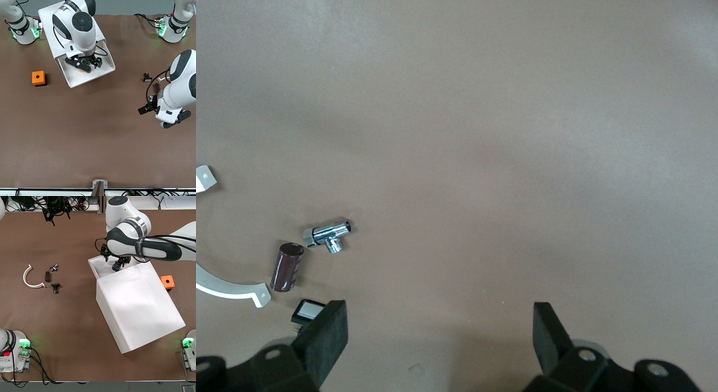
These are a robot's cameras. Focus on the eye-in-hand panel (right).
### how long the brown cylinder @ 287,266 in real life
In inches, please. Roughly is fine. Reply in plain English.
My estimate is 3 inches.

